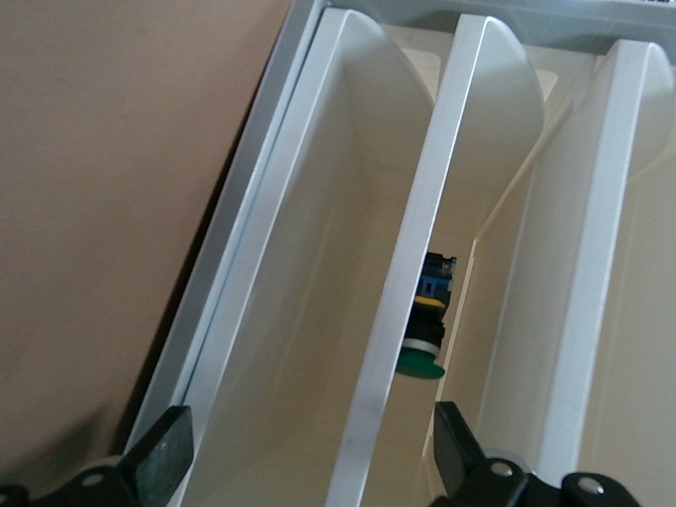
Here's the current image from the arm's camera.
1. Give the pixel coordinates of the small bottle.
I can't tell, because I don't see any small bottle.
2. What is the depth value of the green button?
235 millimetres
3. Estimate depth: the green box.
I can't find the green box in this picture.
